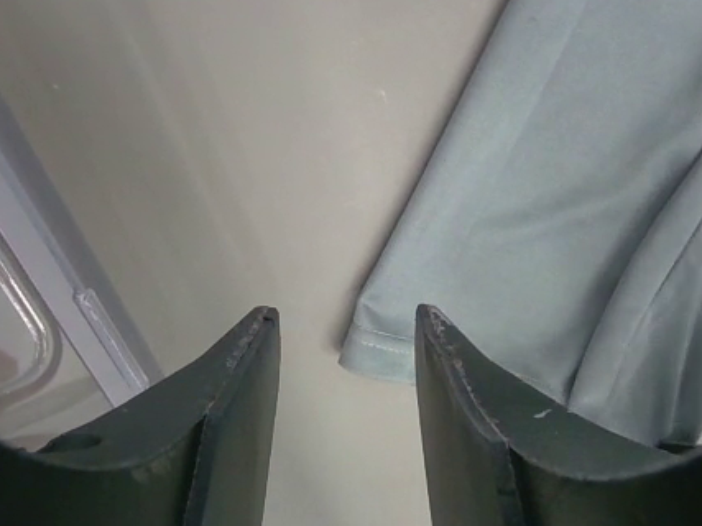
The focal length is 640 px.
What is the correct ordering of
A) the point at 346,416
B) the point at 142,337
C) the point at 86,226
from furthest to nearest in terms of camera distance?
the point at 346,416
the point at 142,337
the point at 86,226

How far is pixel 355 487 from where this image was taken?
33.4 cm

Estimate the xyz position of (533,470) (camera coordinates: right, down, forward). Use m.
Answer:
(0.016, 0.018, 0.057)

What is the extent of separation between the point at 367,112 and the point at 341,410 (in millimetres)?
144

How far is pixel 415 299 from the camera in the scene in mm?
295

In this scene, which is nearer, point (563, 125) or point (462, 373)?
point (462, 373)

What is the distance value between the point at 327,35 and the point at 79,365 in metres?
0.18

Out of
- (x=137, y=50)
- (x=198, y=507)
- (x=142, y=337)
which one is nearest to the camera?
(x=198, y=507)

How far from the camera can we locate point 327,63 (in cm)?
24.8

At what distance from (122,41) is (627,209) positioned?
0.743ft

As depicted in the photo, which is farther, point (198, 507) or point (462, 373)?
point (462, 373)

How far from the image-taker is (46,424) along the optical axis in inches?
11.52

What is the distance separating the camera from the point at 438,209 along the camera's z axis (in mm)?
279

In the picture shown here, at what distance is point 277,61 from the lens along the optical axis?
0.806 ft

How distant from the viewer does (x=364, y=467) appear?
33.0 centimetres

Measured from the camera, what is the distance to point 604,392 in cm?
32.9

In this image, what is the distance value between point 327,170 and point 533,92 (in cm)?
9.1

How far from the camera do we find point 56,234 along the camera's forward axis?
0.26m

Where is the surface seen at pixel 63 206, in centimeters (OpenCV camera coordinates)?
(-11.6, -2.3, 25.6)

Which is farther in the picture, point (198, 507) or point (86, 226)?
point (86, 226)

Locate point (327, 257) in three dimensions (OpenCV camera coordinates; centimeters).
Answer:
(-1.0, -0.3, 28.1)

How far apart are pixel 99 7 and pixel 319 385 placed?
18.7cm
